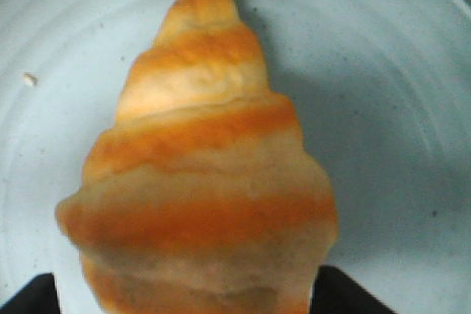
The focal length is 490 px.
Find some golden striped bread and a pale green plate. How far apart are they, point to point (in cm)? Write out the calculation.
Golden striped bread: pixel (201, 218), depth ~ 13.0 cm
Pale green plate: pixel (394, 74), depth ~ 16.9 cm
Difference across the image ~ 8.0 cm
Depth difference = 16.9 - 13.0 = 3.9 cm
Total distance = sqrt(difference across the image**2 + depth difference**2) = sqrt(8.0**2 + 3.9**2) = 8.9 cm
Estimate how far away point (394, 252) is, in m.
0.18
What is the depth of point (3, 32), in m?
0.16
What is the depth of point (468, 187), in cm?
17.1
